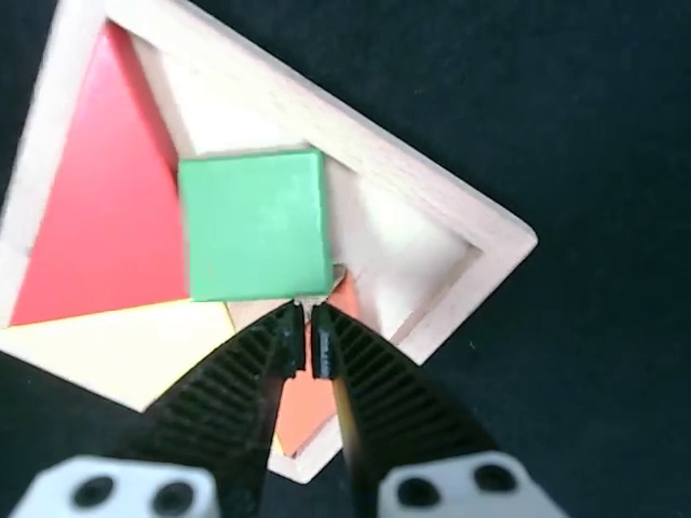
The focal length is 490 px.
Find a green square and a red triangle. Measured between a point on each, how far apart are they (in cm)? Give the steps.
Green square: pixel (257, 226), depth ≈ 12.4 cm
Red triangle: pixel (97, 205), depth ≈ 12.9 cm
Gap across the image ≈ 4.3 cm
Depth gap = 12.9 − 12.4 = 0.5 cm
Straight-line distance = √(gap across the image² + depth gap²) = √(4.3² + 0.5²) = 4.3 cm
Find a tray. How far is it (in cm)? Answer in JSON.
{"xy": [460, 210], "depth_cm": 12.7}
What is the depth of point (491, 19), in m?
0.11
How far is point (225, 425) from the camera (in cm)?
8.9
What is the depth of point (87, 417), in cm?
17.3
